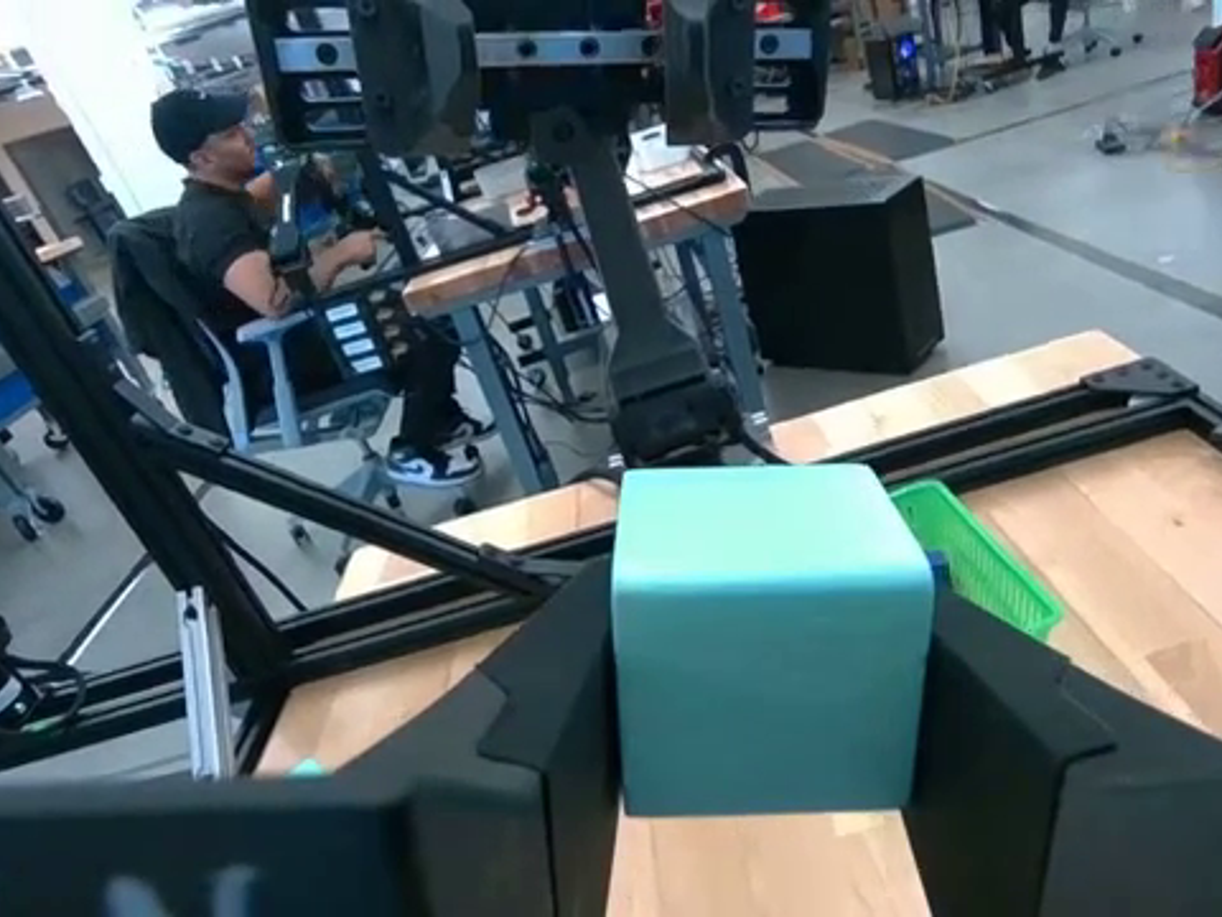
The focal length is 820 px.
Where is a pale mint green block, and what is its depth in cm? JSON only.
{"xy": [775, 635], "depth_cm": 7.9}
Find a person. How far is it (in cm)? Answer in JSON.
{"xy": [215, 245], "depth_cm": 188.6}
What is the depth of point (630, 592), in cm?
7.8
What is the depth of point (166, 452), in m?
0.541
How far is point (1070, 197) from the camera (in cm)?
350.3
